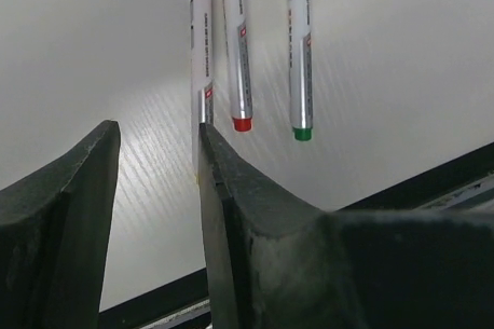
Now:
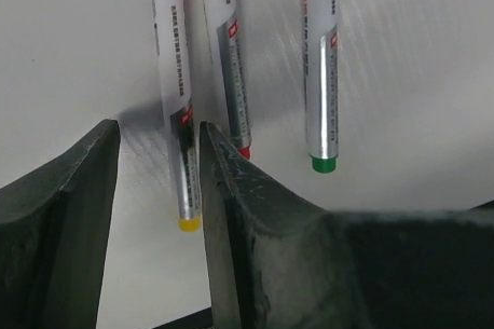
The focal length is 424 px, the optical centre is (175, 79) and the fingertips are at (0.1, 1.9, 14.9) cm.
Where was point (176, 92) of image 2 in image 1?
[203, 74]
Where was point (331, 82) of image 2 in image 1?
[307, 71]
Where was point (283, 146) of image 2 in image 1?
[274, 120]
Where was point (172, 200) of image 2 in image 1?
[190, 161]
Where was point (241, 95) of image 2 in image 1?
[247, 78]
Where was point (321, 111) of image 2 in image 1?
[301, 93]
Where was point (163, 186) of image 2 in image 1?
[185, 149]
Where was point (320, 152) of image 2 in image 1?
[300, 124]
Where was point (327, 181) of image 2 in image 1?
[305, 147]
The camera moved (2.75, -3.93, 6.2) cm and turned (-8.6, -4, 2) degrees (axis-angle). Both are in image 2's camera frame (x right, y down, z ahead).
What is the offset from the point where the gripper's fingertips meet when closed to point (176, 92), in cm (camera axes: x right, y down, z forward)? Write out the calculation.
Same point in image 1: (203, 74)
Lens distortion: small
Corrected for the turn = (203, 74) rotated by (8.6, 4, -2) degrees = (232, 8)
Parallax in y = 8 - 92 = -84 px
Pixels from centre = 8 - 79 = -71 px
Depth = (focal length * move down - pixels from centre * move ahead) / parallax = (424 * (-3.93) - (-71) * 6.2) / (-84) = (-1666.32 - (-440.2)) / (-84) = -1226.12 / (-84) = 14.6 cm
Right of the camera = (x - centre x) * depth / focal length = (176 - 175) * 14.6 / 424 = 0.0 cm
Down from the camera = (y - centre y) * depth / focal length = (92 - 79) * 14.6 / 424 = 0.4 cm
From the fingertips = (right, down, depth) - fingertips = (0.0, 0.4, 14.6) - (0.1, 1.9, 14.9) = (-0.1, -1.5, -0.3) cm
Between the fingers? maybe
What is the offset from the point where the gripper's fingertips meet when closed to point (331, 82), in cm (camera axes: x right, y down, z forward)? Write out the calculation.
Same point in image 1: (307, 71)
Lens distortion: small
Corrected for the turn = (307, 71) rotated by (8.6, 4, -2) degrees = (341, 0)
Parallax in y = 0 - 82 = -82 px
Pixels from centre = 0 - 79 = -79 px
Depth = (focal length * move down - pixels from centre * move ahead) / parallax = (424 * (-3.93) - (-79) * 6.2) / (-82) = (-1666.32 - (-489.8)) / (-82) = -1176.52 / (-82) = 14.3 cm
Right of the camera = (x - centre x) * depth / focal length = (331 - 175) * 14.3 / 424 = 5.3 cm
Down from the camera = (y - centre y) * depth / focal length = (82 - 79) * 14.3 / 424 = 0.1 cm
From the fingertips = (right, down, depth) - fingertips = (5.3, 0.1, 14.3) - (0.1, 1.9, 14.9) = (5.2, -1.8, -0.6) cm
Between the fingers? no
